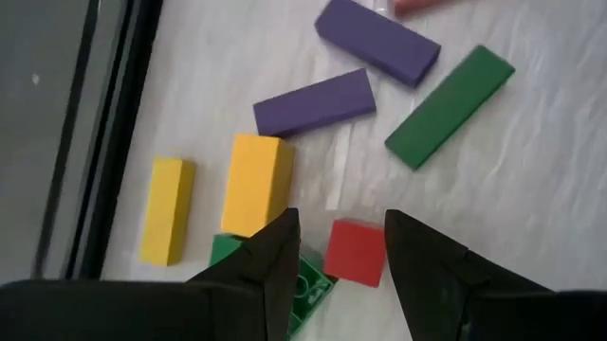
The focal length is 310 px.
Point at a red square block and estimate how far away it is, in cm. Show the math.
Location: (356, 251)
Endpoints: (350, 280), (362, 220)
Apparent span = sqrt((362 - 350)^2 + (280 - 220)^2) = 61 px
Actual span ≈ 3.2 cm
Depth = focal length * actual span / apparent span = 310 * 3.2 / 61 = 16.3 cm
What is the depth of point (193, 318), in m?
0.036
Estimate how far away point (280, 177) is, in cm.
18.9
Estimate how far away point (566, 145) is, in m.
0.167
